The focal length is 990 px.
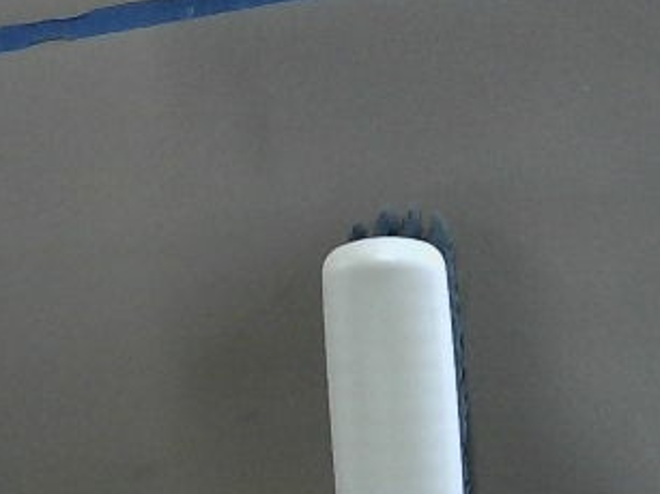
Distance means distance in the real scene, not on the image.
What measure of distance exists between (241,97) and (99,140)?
0.058 metres

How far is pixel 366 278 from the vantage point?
303 mm

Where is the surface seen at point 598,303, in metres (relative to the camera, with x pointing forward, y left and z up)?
(0.347, -0.095, -0.020)

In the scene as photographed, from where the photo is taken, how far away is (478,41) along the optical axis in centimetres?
34.7

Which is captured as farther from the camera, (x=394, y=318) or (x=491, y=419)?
(x=491, y=419)

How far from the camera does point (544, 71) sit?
0.343 m

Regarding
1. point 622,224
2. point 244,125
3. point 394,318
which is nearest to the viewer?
point 394,318

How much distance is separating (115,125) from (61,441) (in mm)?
125

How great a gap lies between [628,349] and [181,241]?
0.168 meters

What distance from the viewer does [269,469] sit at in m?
0.378

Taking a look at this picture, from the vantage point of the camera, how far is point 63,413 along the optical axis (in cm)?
39.4

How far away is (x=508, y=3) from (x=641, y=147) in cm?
6.9

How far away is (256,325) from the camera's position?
374mm

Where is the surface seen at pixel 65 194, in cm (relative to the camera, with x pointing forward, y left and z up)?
(38.5, 10.1, 2.0)

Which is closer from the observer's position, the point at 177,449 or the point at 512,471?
the point at 512,471

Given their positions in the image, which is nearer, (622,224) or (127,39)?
(622,224)

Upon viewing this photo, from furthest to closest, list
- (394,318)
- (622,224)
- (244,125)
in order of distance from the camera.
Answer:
(244,125), (622,224), (394,318)

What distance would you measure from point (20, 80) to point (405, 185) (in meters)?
0.154

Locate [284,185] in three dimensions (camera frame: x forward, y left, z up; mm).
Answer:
(367, 17, 23)

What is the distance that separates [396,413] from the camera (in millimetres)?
306

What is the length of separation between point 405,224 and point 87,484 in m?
0.161

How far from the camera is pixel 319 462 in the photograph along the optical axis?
374 millimetres

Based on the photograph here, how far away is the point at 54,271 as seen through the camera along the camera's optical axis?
0.389m
